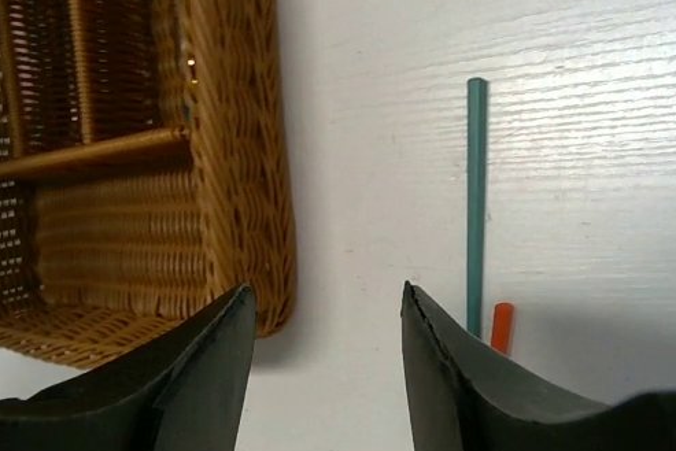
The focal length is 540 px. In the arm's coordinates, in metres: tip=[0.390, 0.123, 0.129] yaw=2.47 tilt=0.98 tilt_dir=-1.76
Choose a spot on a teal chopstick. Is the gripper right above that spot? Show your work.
Teal chopstick: pixel (476, 210)
Spot straight below the gripper: (478, 263)
Gap right in the image ≈ -0.001 m
Gap up in the image ≈ 0.024 m
Image right, in the arm's axes = (cos(yaw), sin(yaw)) = (cos(2.47), sin(2.47)) = (-0.783, 0.622)
Image up, in the arm's axes = (-sin(yaw), cos(yaw)) = (-0.622, -0.783)
Move = gap right × image right + gap up × image up = -0.001 × (-0.783, 0.622) + 0.024 × (-0.622, -0.783) = (-0.014, -0.019) m
New position = tip + move = (0.390, 0.123) + (-0.014, -0.019) = (0.376, 0.104) m
Length of the move = √((-0.014)² + (-0.019)²) = 0.024 m
Lined up (within 0.02 m)? 0.024 ≥ 0.02, so no
